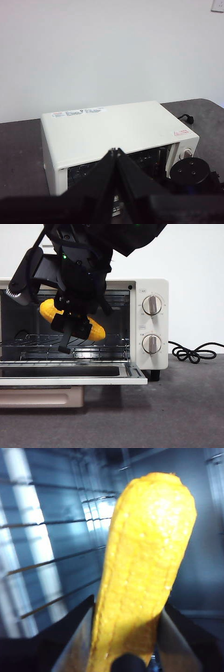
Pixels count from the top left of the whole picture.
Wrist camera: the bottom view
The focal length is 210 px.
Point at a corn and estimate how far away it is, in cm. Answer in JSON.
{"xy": [145, 564], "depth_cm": 9.6}
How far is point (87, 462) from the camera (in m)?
0.283
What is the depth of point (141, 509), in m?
0.089
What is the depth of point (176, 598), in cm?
32.5
